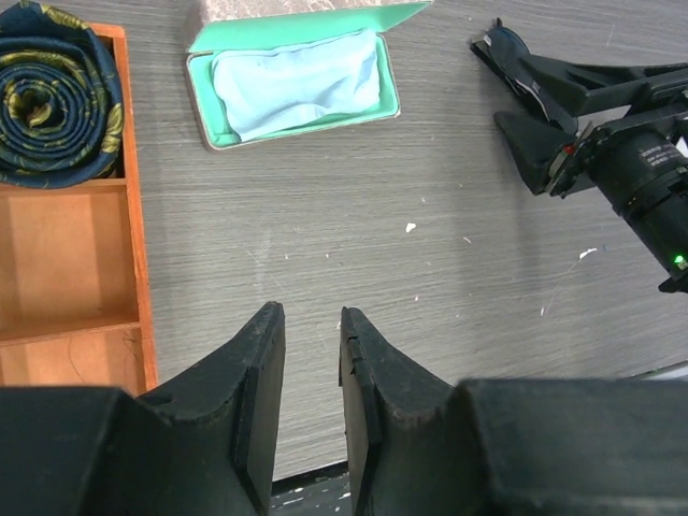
Depth to the orange tray located at (137, 215), please. Use cm. Roughly is fine.
Answer: 26 centimetres
Depth to the light blue cloth located at (297, 81), please. Use cm. Roughly is fine.
Answer: 35 centimetres
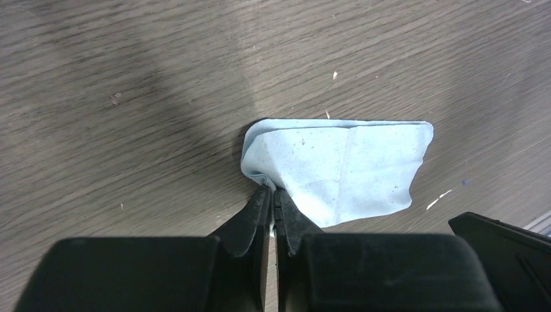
Depth to the cloth located at (338, 166), please. Use cm. Roughly is fine.
Answer: 16 centimetres
Depth to the spot at (16, 221), please. Use cm. Roughly is fine.
Answer: 11 centimetres
